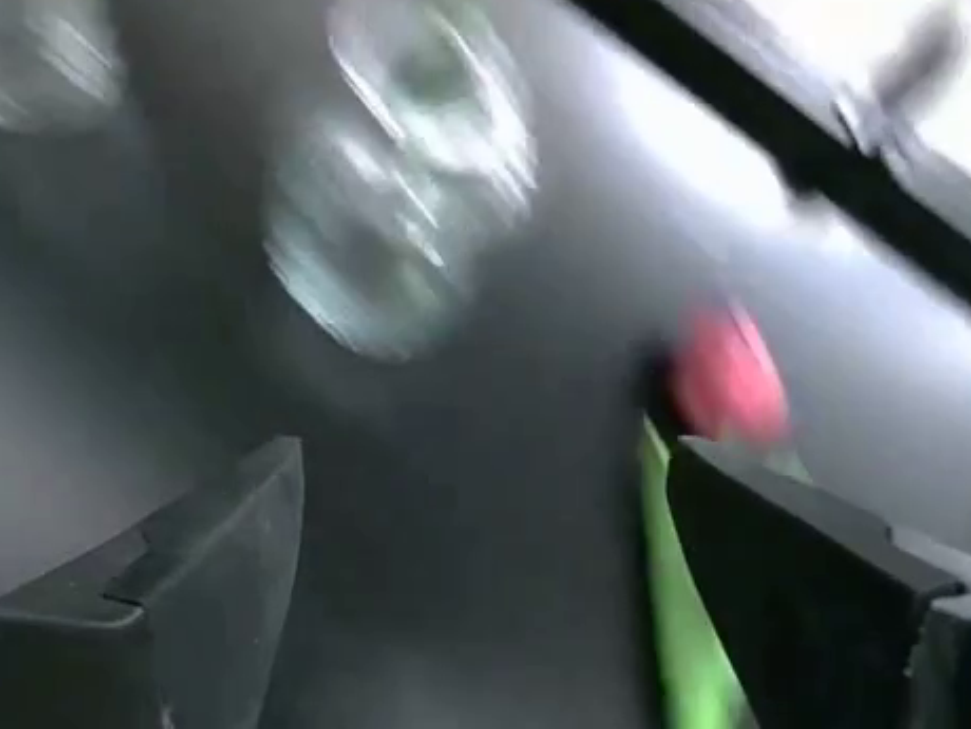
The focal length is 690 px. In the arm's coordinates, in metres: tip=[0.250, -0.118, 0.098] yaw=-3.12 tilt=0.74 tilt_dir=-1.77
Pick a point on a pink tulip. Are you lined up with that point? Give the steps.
Pink tulip: pixel (725, 381)
Where the gripper would land if it went straight down: (404, 533)
Error right in the picture ≈ 0.105 m
Error up in the picture ≈ 0.050 m
Picture right, in the arm's axes = (cos(yaw), sin(yaw)) = (cos(-3.12), sin(-3.12)) = (-1.000, -0.022)
Picture up, in the arm's axes = (-sin(yaw), cos(yaw)) = (0.022, -1.000)
Move = error right × picture right + error up × picture up = 0.105 × (-1.000, -0.022) + 0.050 × (0.022, -1.000) = (-0.104, -0.052) m
Goal = tip + move = (0.250, -0.118) + (-0.104, -0.052) = (0.146, -0.170) m
Distance to move = √((-0.104)² + (-0.052)²) = 0.116 m
Lined up (within 0.02 m)? 0.116 ≥ 0.02, so no
